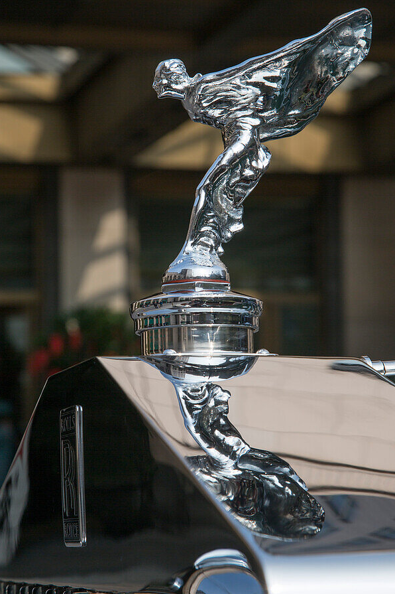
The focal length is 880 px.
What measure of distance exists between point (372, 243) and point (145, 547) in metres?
8.56

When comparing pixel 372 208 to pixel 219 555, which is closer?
pixel 219 555

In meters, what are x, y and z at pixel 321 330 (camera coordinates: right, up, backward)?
(1.25, -0.34, -8.79)

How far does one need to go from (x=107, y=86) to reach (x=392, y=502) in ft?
23.0

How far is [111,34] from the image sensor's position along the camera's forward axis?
231 inches

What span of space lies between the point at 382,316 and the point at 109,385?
8436mm

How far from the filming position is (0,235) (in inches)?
321

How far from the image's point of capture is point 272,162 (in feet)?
25.7

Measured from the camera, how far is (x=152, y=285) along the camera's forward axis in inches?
335

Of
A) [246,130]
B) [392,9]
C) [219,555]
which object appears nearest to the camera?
[219,555]

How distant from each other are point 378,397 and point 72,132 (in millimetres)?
7692

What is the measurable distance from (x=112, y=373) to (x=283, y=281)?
827 centimetres

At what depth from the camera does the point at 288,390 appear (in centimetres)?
55

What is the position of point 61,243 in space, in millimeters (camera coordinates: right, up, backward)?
(-1240, 485, -8037)

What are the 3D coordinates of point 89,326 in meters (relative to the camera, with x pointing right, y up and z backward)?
(-0.77, -0.21, -6.19)

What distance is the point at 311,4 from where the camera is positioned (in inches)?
205

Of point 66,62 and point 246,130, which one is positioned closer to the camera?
point 246,130

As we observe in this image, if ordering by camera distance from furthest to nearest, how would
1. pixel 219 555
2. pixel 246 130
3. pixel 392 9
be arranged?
pixel 392 9, pixel 246 130, pixel 219 555

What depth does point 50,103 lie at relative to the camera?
7.90 m

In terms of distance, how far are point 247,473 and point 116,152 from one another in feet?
24.5

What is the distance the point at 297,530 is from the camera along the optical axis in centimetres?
40

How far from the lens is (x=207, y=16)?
18.3 feet

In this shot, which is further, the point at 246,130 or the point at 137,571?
the point at 246,130
